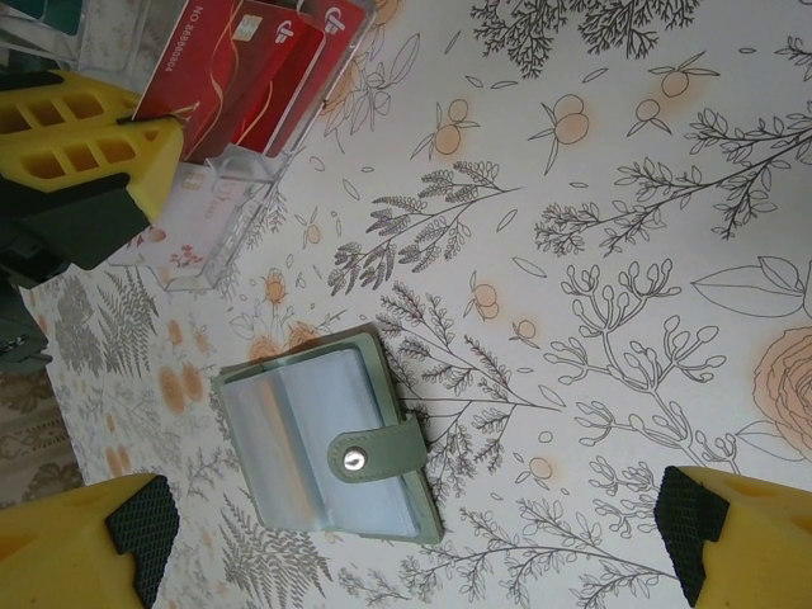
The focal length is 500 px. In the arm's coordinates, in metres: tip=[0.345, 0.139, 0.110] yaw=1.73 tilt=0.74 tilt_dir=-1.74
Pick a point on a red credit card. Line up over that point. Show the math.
Red credit card: at (230, 47)
Going straight down, the gripper lands at: (603, 360)
Offset right in the image ~ -0.124 m
Offset up in the image ~ 0.109 m
Image right, in the arm's axes = (cos(yaw), sin(yaw)) = (cos(1.73), sin(1.73)) = (-0.159, 0.987)
Image up, in the arm's axes = (-sin(yaw), cos(yaw)) = (-0.987, -0.159)
Move = offset right * image right + offset up * image up = -0.124 * (-0.159, 0.987) + 0.109 * (-0.987, -0.159) = (-0.088, -0.140) m
Goal = tip + move = (0.345, 0.139) + (-0.088, -0.140) = (0.257, -0.001) m
Distance to move = sqrt((-0.088)**2 + (-0.140)**2) = 0.165 m
Lined up before moving (within 0.02 m)? 0.165 >= 0.02, so no
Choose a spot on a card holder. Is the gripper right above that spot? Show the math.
Card holder: at (283, 409)
Going straight down, the gripper lands at: (603, 360)
Offset right in the image ~ -0.164 m
Offset up in the image ~ -0.059 m
Image right, in the arm's axes = (cos(yaw), sin(yaw)) = (cos(1.73), sin(1.73)) = (-0.159, 0.987)
Image up, in the arm's axes = (-sin(yaw), cos(yaw)) = (-0.987, -0.159)
Move = offset right * image right + offset up * image up = -0.164 * (-0.159, 0.987) + (-0.059) * (-0.987, -0.159) = (0.084, -0.152) m
Goal = tip + move = (0.345, 0.139) + (0.084, -0.152) = (0.429, -0.013) m
Distance to move = sqrt(0.084**2 + (-0.152)**2) = 0.174 m
Lined up (within 0.02 m)? 0.174 >= 0.02, so no
